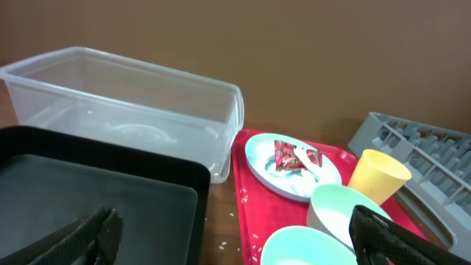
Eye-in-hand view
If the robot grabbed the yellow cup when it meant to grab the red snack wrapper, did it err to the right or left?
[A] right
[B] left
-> A
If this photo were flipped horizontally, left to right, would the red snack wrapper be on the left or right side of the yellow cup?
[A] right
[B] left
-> A
